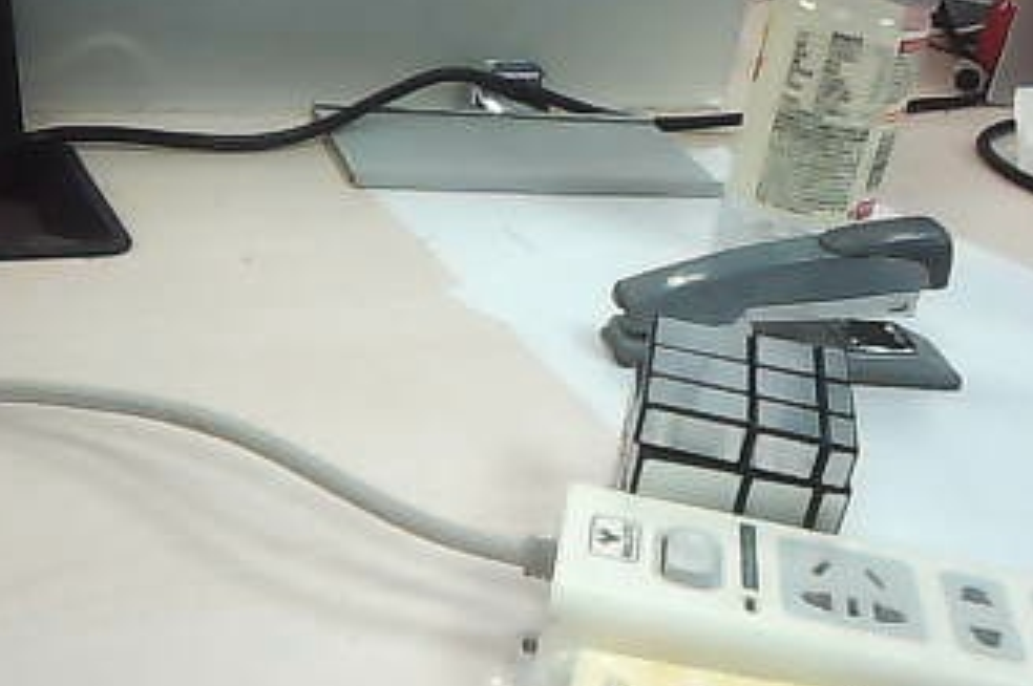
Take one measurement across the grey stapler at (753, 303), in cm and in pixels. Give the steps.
True size ≈ 11.0 cm
Edge pixels: (615, 303), (911, 303)
Size in the image = 911 − 615 = 296 px
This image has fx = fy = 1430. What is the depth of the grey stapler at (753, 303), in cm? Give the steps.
Depth = focal length × true size ÷ size in the image = 1430 × 11.0 ÷ 296 = 53.1 cm
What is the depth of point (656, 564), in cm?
34.5
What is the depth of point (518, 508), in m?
0.42
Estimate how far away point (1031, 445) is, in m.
0.51
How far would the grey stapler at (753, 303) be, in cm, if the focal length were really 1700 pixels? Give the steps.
Depth = focal length × true size ÷ size in the image = 1700 × 11.0 ÷ 296 = 63.2 cm
